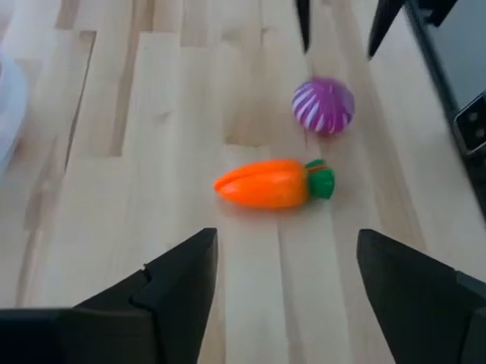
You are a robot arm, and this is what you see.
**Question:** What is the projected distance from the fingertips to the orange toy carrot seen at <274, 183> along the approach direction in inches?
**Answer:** 5.3

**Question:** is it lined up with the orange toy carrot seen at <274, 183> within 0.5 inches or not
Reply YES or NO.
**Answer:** NO.

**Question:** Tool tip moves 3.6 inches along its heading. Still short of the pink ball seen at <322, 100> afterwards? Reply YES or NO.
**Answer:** YES.

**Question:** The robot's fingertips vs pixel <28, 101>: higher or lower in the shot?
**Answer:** Lower.

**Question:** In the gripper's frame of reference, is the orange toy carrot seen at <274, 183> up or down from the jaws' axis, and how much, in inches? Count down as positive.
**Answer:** 1.1

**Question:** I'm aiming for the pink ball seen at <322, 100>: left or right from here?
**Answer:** right

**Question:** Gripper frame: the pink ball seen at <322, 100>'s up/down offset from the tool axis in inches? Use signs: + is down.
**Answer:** -1.1

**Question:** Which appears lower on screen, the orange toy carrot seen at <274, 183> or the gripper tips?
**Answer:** The gripper tips.

